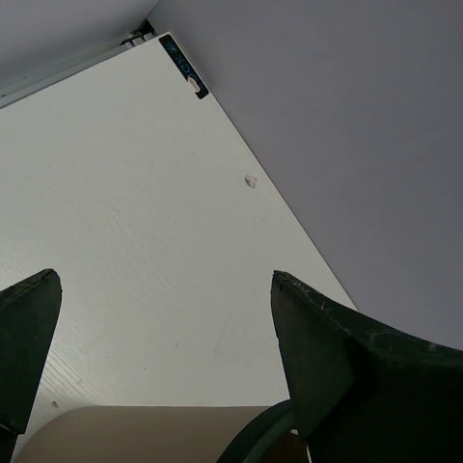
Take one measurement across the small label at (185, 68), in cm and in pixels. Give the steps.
Physical size ≈ 11.2 cm
Edges: (163, 36), (205, 96)
Apparent size = sqrt((205 - 163)^2 + (96 - 36)^2) = 73 px
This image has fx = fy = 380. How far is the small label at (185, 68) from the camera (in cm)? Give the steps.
Distance from the camera = focal length * physical size / apparent size = 380 * 11.2 / 73 = 58.3 cm
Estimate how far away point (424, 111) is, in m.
0.49
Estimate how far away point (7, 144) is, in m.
0.39
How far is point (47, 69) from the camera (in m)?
0.46
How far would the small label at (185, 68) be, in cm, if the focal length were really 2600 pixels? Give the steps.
Distance from the camera = focal length * physical size / apparent size = 2600 * 11.2 / 73 = 398.9 cm
